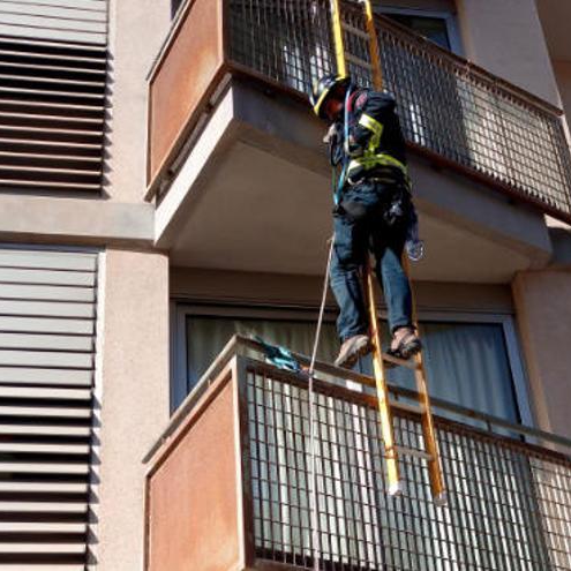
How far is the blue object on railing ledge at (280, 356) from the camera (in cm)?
675.0
